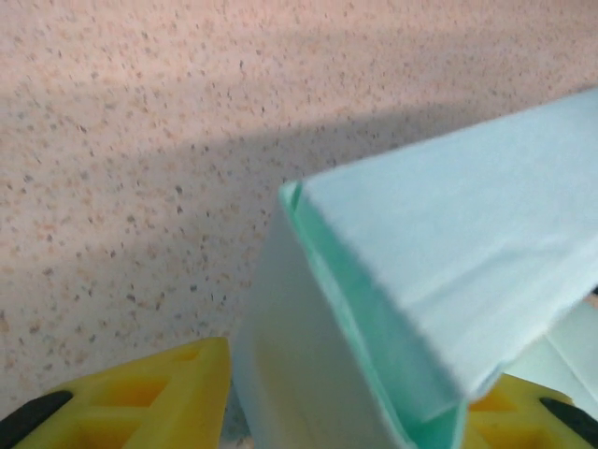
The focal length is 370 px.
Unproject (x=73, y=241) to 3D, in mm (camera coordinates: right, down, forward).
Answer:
(-100, 8, 160)

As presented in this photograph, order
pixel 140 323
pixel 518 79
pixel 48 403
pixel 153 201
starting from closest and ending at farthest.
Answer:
pixel 48 403, pixel 140 323, pixel 153 201, pixel 518 79

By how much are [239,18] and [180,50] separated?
56mm

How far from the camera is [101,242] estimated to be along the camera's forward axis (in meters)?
0.162

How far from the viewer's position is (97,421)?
58 millimetres

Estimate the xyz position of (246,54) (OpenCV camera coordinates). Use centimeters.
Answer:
(-3.5, -11.2, 24.0)

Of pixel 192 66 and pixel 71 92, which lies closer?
pixel 71 92

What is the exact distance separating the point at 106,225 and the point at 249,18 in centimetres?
18.3

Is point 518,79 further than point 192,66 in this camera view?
Yes

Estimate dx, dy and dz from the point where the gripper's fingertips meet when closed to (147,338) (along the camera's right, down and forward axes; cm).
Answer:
(-6.3, 1.2, 5.4)

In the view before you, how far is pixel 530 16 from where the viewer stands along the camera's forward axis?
1.140 ft

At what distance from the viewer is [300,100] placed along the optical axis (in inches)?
9.04

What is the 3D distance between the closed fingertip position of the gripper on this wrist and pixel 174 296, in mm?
85

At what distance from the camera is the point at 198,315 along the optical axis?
0.155 meters

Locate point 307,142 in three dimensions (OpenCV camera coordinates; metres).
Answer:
(0.005, -0.048, 0.214)

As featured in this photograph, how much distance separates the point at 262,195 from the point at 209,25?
0.140 metres

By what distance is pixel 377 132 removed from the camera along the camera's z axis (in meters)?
0.230

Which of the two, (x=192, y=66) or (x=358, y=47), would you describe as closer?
(x=192, y=66)

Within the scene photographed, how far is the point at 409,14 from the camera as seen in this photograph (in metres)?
0.305

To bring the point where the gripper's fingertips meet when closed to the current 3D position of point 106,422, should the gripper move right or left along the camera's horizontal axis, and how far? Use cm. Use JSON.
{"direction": "left", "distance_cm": 3.2}

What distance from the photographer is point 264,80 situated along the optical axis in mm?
232

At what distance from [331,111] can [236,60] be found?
0.071 meters

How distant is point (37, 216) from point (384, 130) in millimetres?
194

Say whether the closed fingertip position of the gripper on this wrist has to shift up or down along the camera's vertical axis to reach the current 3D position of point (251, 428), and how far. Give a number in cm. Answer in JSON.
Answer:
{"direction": "down", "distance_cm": 4.2}

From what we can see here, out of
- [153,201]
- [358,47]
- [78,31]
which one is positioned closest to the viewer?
[153,201]

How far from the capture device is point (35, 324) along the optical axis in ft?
0.465

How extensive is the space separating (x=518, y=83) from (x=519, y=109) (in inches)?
1.30
